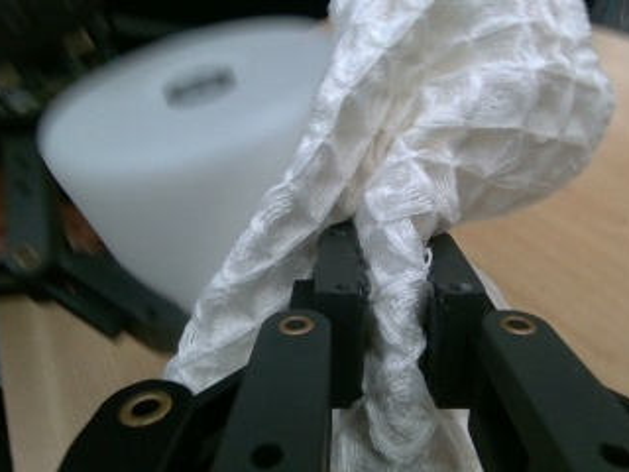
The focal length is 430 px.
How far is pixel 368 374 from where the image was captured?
3.21 inches

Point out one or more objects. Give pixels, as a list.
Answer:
- net [453,118]

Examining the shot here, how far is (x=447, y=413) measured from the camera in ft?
0.27

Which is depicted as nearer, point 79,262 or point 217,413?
point 217,413

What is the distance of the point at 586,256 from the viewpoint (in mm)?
239

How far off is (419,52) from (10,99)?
0.397 ft

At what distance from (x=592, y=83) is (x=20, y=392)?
281mm

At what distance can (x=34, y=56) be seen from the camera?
0.455 ft

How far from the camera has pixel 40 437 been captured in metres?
0.21

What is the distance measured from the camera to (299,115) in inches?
3.62

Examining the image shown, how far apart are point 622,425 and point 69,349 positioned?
0.874ft

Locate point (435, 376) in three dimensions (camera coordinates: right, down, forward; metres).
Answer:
(0.022, 0.026, 0.077)

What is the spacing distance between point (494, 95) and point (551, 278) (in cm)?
18.7

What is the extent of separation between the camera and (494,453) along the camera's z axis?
66 millimetres

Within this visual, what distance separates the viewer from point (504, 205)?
9.7 cm

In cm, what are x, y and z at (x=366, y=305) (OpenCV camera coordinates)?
(1.0, 1.4, 8.4)

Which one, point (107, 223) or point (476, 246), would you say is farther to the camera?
point (476, 246)

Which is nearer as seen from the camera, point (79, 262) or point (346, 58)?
point (346, 58)
